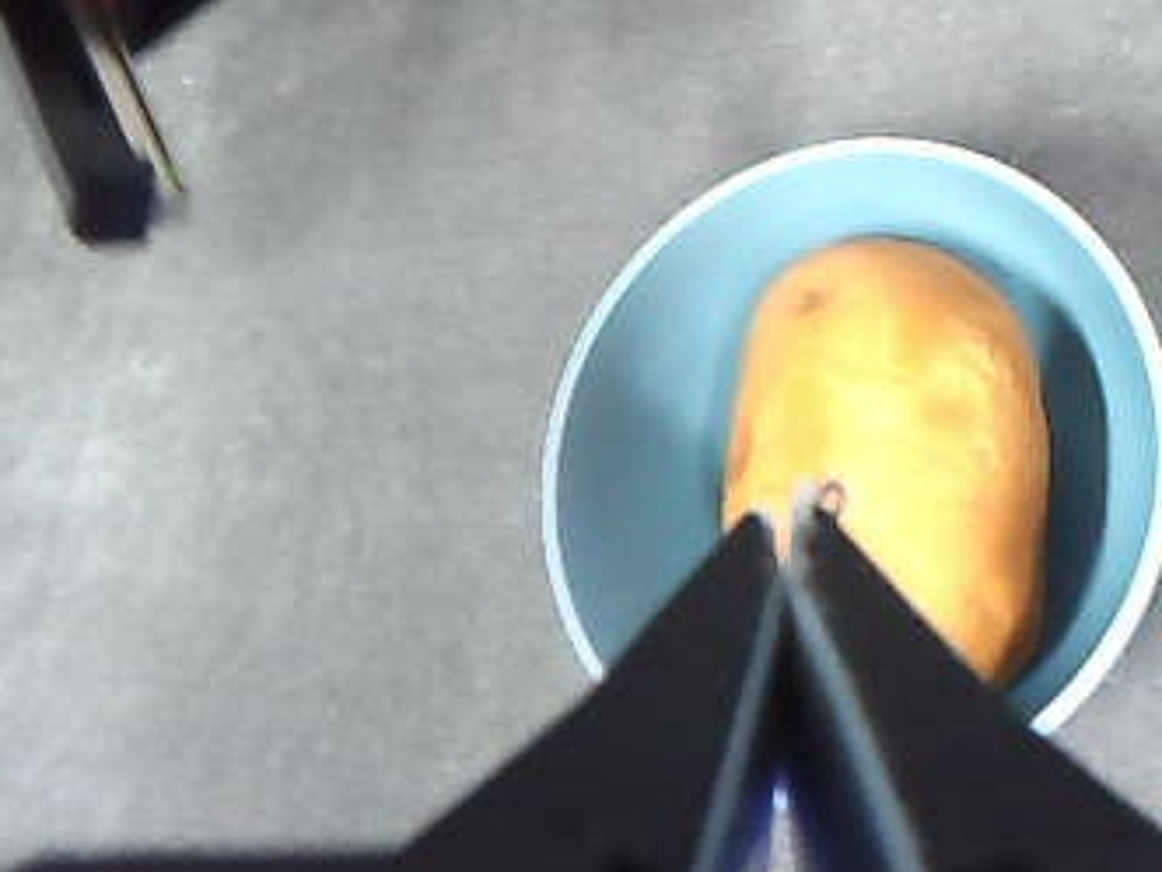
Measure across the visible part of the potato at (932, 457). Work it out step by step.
True span ~ 5.7 cm
Endpoints: (734, 427), (1049, 476)
Span in the image = sqrt((1049 - 734)**2 + (476 - 427)**2) = 319 px
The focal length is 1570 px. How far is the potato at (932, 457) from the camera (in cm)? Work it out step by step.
Depth = focal length * true span / span in the image = 1570 * 5.7 / 319 = 28.1 cm
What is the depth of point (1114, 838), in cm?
8.1
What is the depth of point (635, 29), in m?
0.398
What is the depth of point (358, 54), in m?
0.431
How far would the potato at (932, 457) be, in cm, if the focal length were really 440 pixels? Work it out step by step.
Depth = focal length * true span / span in the image = 440 * 5.7 / 319 = 7.9 cm
